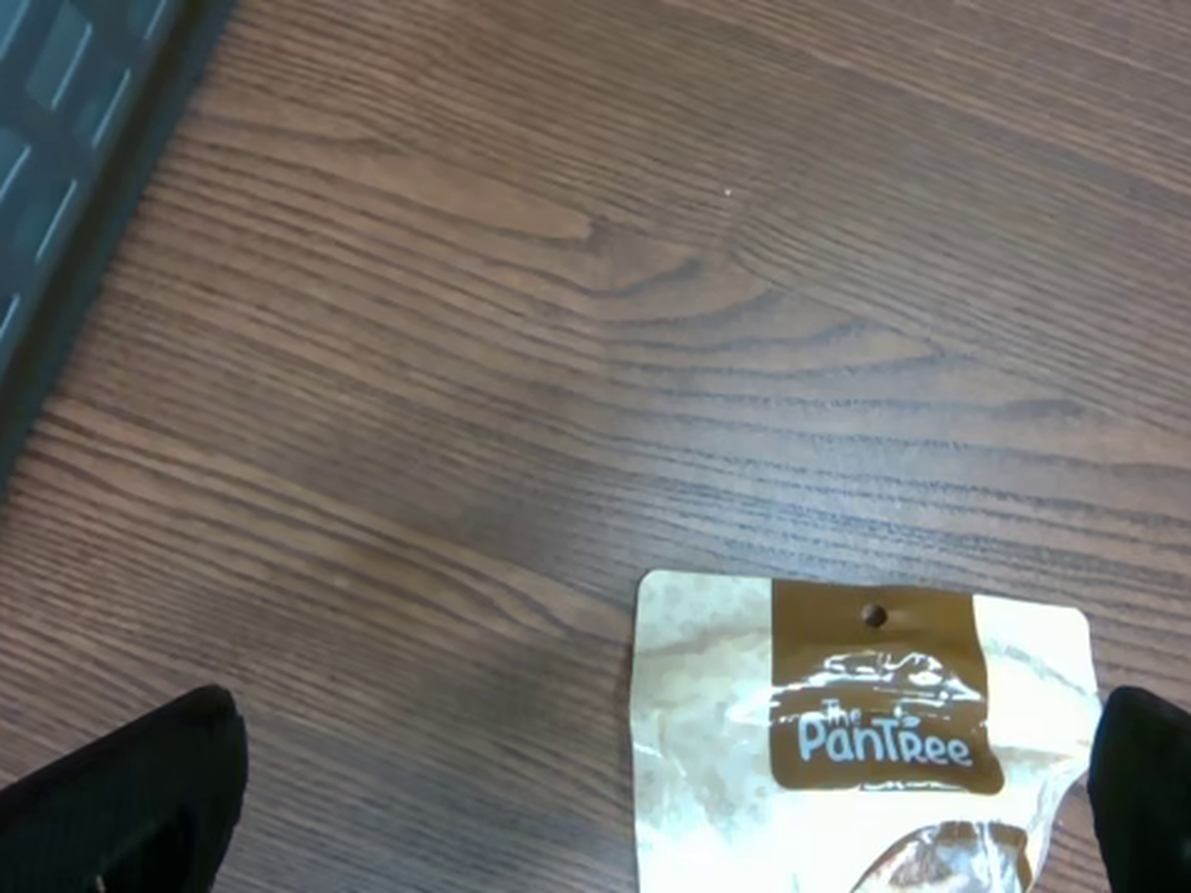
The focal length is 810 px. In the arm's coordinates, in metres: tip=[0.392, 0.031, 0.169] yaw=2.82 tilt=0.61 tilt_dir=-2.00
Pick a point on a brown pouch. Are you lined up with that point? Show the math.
Brown pouch: pixel (867, 720)
Where the gripper would land if lowered vertically: (612, 626)
Offset right in the image ~ 0.078 m
Offset up in the image ~ -0.027 m
Image right, in the arm's axes = (cos(yaw), sin(yaw)) = (cos(2.82), sin(2.82)) = (-0.949, 0.316)
Image up, in the arm's axes = (-sin(yaw), cos(yaw)) = (-0.316, -0.949)
Move = offset right * image right + offset up * image up = 0.078 * (-0.949, 0.316) + (-0.027) * (-0.316, -0.949) = (-0.065, 0.050) m
Goal = tip + move = (0.392, 0.031) + (-0.065, 0.050) = (0.327, 0.081) m
Distance to move = sqrt((-0.065)**2 + 0.050**2) = 0.082 m
Lined up (within 0.02 m)? 0.082 >= 0.02, so no
